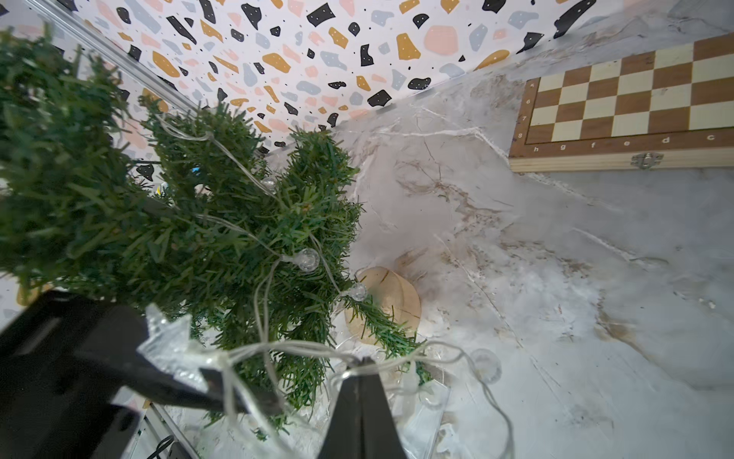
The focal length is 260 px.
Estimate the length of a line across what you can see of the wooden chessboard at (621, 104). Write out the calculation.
Actual size ~ 12.2 cm
Opposite edges: (620, 59), (623, 168)
Apparent size = sqrt((623 - 620)**2 + (168 - 59)**2) = 109 px
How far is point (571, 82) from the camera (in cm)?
31.5
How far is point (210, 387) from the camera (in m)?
0.100
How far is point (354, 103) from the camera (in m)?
0.630
